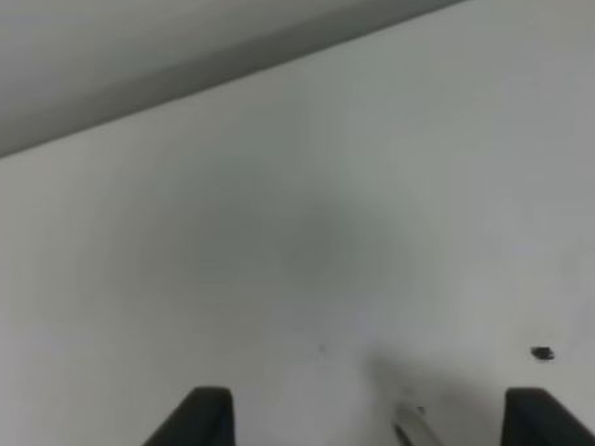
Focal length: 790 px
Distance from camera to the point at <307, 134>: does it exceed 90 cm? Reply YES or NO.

NO.

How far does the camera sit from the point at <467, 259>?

Maybe 39 cm.

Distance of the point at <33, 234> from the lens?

Maybe 40 cm.

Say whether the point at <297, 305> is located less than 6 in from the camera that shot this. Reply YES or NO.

NO.

